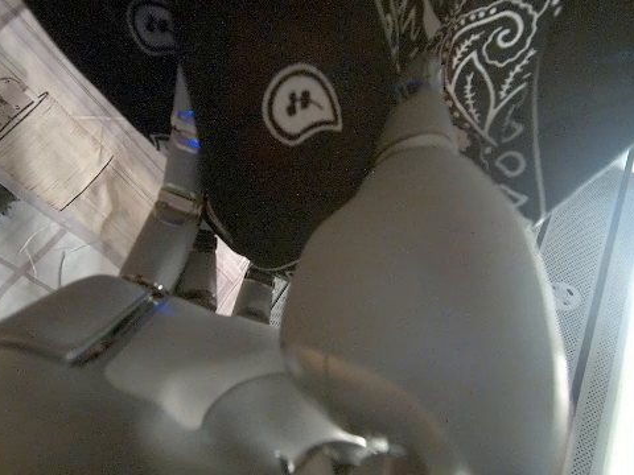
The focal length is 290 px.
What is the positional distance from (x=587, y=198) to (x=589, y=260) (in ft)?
0.956

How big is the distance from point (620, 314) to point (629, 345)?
0.102m

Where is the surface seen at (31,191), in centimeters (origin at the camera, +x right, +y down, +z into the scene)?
(-41.3, -6.1, 38.2)

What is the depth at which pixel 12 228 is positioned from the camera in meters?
0.384

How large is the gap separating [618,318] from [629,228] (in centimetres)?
37.9

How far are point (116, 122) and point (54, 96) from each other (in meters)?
0.079

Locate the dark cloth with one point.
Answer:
[280, 119]

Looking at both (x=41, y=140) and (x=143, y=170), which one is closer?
(x=41, y=140)

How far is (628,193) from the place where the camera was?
1357mm

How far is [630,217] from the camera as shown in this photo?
4.269ft

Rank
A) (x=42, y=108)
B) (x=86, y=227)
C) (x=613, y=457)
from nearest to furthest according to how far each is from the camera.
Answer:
1. (x=42, y=108)
2. (x=86, y=227)
3. (x=613, y=457)

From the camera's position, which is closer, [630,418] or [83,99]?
[83,99]

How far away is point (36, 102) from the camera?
1.192ft

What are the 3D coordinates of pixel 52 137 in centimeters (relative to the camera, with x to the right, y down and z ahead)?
(-37.9, -13.2, 38.4)

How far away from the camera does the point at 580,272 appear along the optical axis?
1.229m

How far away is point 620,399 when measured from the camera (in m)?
0.969

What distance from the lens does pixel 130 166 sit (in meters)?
0.461

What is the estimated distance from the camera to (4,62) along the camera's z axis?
1.098 feet
